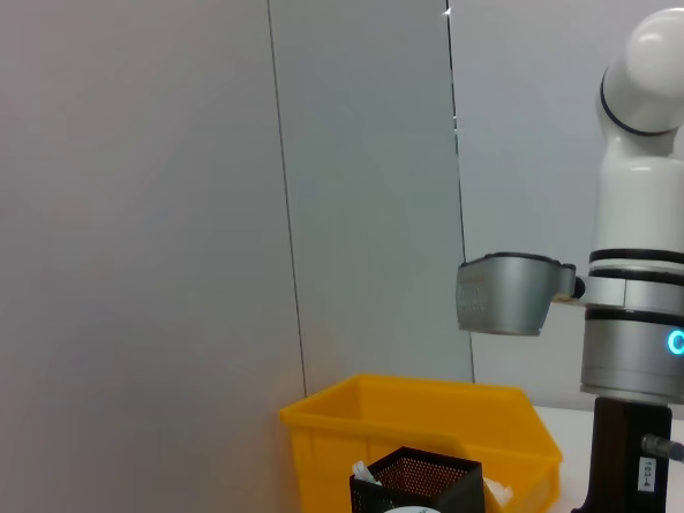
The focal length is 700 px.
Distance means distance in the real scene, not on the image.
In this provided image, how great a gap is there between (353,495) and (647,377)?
0.708 feet

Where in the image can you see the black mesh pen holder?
(419, 483)

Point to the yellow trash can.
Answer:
(429, 429)

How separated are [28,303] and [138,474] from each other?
0.526 ft

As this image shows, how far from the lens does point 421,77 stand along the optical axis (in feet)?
3.066

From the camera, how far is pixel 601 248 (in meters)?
0.447

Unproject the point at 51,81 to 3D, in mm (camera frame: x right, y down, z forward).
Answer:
(-195, -118, 474)

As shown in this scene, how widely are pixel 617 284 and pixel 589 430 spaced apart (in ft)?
1.659

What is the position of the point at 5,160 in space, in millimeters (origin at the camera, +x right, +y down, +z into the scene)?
(-213, -61, 445)

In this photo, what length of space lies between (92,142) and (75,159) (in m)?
0.020

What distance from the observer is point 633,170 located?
0.440m

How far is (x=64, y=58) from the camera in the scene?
0.483 m

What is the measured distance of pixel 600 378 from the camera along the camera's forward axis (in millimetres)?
431

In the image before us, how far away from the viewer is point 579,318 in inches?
37.97

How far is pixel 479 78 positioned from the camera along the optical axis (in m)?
0.992

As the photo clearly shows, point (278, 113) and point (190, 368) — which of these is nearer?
point (190, 368)

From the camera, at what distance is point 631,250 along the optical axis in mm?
432

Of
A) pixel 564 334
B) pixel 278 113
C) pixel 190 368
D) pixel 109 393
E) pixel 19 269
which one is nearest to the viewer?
pixel 19 269

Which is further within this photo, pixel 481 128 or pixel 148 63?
pixel 481 128
